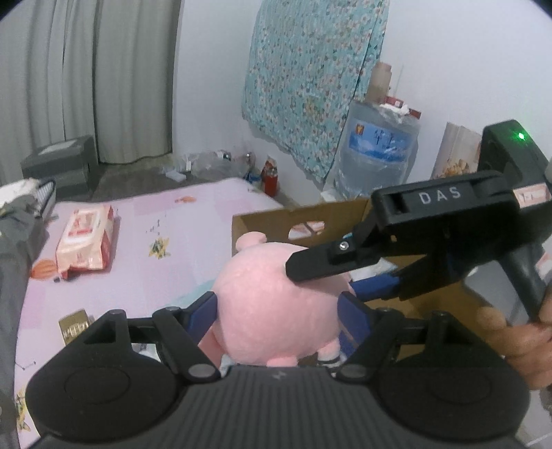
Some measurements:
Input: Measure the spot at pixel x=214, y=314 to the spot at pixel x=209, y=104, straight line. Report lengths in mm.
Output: 2129
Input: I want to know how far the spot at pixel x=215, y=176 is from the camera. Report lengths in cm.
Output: 184.4
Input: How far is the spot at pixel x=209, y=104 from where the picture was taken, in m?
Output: 1.871
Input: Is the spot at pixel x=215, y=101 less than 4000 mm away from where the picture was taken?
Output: Yes
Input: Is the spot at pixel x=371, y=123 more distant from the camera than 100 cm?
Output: No
